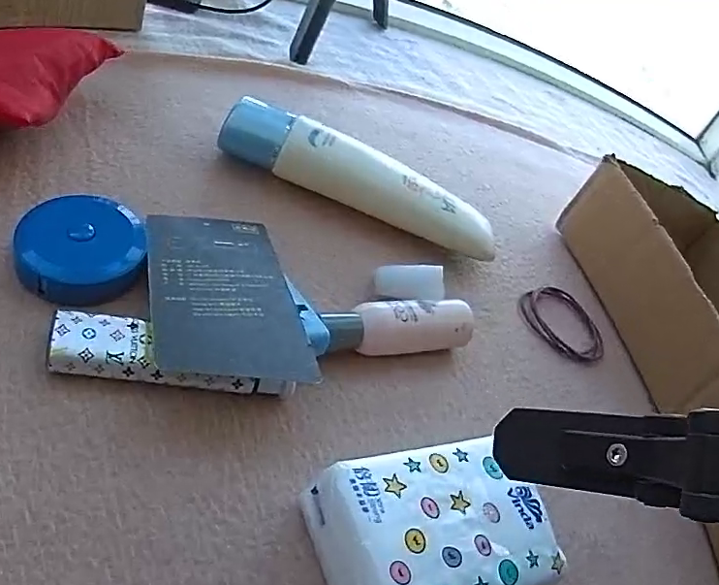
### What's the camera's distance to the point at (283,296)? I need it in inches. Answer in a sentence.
The point at (283,296) lies at roughly 9.0 inches from the camera.

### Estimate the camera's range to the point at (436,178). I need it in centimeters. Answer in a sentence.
The camera sees the point at (436,178) at a depth of 39.3 centimeters.

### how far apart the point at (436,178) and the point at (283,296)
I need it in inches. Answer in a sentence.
The Euclidean distance from the point at (436,178) to the point at (283,296) measures 7.9 inches.

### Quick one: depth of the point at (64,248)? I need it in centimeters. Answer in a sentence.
In this image, the depth of the point at (64,248) is roughly 20.7 centimeters.

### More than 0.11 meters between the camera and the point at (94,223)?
yes

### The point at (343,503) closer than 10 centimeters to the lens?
no

